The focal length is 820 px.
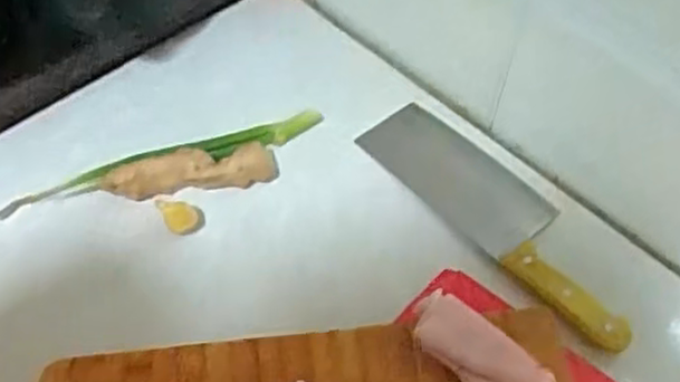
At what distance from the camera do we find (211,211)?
70.1 cm

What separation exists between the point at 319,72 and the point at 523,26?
0.621ft

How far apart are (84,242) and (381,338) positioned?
26.5 cm

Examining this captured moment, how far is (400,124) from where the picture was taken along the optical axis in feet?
2.450

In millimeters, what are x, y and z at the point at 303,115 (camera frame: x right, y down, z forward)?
(-33, -68, 739)

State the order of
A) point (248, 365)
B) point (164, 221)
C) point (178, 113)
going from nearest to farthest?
point (248, 365)
point (164, 221)
point (178, 113)

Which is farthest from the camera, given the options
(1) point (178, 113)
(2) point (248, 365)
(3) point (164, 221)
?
(1) point (178, 113)

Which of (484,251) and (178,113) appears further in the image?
(178,113)

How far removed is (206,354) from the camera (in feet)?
1.922

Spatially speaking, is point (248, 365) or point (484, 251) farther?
point (484, 251)

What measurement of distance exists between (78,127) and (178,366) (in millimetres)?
272

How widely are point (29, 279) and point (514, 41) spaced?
46.9 centimetres

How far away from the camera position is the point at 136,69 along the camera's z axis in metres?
0.788

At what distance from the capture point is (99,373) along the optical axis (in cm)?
57.5

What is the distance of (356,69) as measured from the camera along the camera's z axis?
791mm

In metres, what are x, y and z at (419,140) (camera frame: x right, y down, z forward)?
(0.071, -0.046, 0.738)

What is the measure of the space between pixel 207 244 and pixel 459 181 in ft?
0.736

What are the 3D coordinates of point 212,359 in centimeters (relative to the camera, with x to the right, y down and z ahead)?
(-9.0, 11.9, 58.4)

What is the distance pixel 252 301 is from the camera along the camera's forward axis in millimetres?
681

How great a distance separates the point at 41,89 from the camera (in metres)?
0.736

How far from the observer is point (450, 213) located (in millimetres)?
710

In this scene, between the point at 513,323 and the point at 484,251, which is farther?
the point at 484,251

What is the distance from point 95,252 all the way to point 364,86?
0.939 feet
